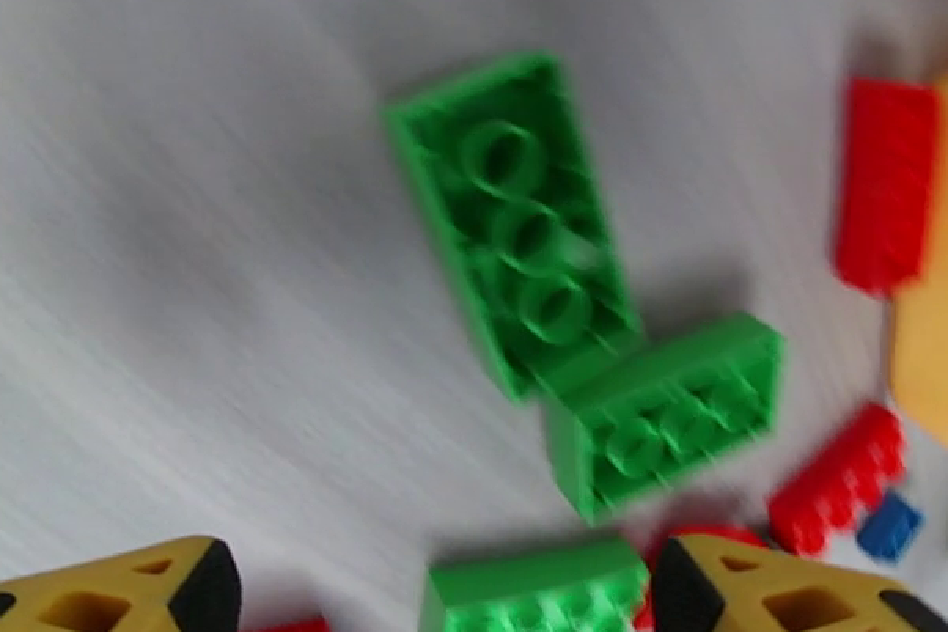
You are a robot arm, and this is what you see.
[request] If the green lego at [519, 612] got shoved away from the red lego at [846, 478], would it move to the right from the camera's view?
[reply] No
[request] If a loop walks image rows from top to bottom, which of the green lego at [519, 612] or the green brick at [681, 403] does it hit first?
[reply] The green brick
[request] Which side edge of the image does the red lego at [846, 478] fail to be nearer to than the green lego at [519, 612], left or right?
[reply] Left
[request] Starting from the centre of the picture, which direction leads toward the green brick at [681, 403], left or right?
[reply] Right
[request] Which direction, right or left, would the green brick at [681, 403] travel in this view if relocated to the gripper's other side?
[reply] Left
